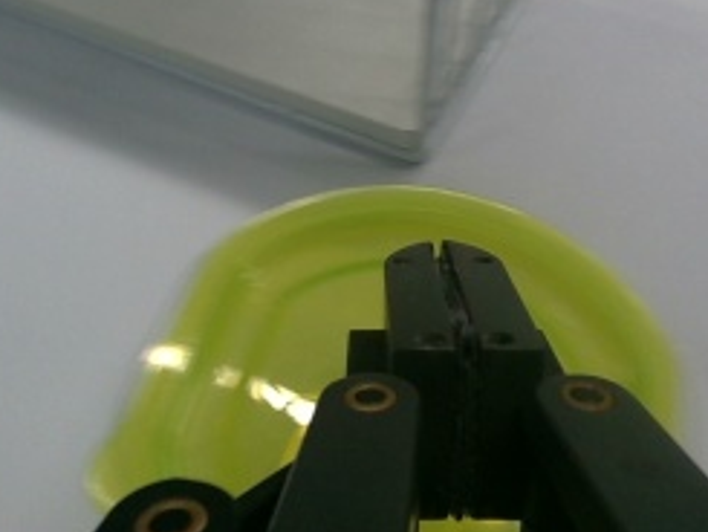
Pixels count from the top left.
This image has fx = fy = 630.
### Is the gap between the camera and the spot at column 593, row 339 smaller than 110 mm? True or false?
false

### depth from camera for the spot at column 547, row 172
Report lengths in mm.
roughly 232 mm

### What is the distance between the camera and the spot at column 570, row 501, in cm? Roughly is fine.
roughly 6 cm

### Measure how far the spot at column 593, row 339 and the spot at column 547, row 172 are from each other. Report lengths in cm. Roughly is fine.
roughly 7 cm

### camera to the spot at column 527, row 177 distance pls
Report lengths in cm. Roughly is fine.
roughly 23 cm

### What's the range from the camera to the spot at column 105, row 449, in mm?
roughly 184 mm

